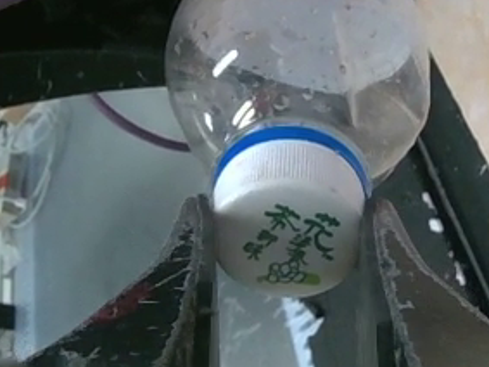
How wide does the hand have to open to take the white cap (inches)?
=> 1.0
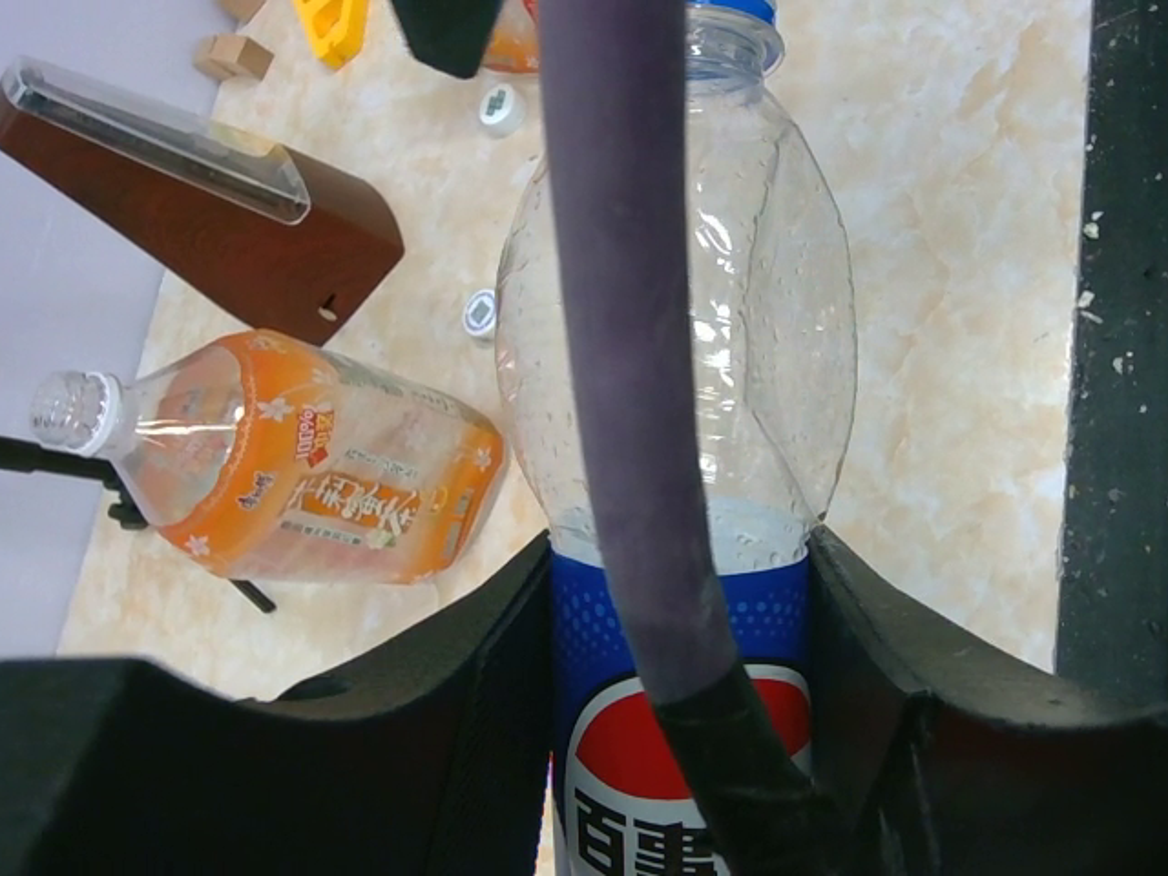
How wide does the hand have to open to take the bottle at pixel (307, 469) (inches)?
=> 4.1
